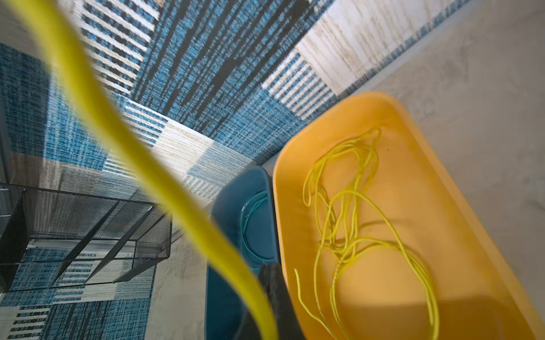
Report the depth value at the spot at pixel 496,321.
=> 0.137 metres
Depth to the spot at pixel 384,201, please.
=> 0.214 metres
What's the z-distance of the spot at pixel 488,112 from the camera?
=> 0.175 metres
